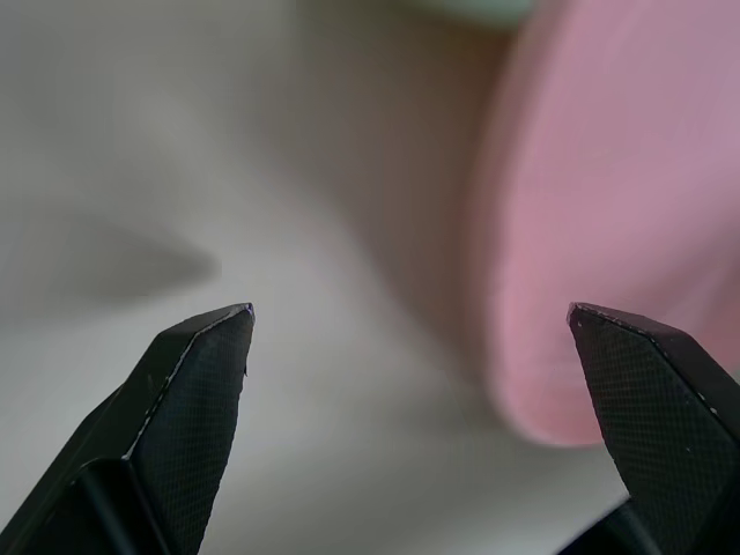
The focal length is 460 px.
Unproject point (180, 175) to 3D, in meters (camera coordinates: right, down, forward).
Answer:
(-0.041, -0.023, 0.098)

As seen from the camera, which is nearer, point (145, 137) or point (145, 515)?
point (145, 515)

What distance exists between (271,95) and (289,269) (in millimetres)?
41

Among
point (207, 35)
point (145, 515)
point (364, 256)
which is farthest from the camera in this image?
point (364, 256)

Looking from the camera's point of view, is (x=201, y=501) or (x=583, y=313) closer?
(x=201, y=501)

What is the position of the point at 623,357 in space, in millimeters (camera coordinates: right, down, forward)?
(46, 14, 82)

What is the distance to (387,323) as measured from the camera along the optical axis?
0.129m

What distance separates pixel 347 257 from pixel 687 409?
0.079 m

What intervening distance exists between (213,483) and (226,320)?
2.9cm

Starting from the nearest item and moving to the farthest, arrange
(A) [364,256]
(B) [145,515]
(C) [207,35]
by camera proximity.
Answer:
(B) [145,515] < (C) [207,35] < (A) [364,256]

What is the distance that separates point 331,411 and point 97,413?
0.073 metres

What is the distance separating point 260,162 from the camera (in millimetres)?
104

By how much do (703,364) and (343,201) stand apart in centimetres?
8.0

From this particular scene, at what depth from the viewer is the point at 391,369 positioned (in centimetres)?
13.4

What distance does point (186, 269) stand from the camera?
0.106 m

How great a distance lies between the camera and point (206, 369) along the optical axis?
7.7 centimetres

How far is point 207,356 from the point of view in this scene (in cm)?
7.8

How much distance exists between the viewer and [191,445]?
7.0cm

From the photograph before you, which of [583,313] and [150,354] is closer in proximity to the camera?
[150,354]

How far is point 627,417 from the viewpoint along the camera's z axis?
8.0 centimetres

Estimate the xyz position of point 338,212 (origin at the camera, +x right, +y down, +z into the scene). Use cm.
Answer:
(-0.8, -1.7, 11.4)

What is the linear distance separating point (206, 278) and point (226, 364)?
2.9cm

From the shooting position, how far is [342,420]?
13.2 cm
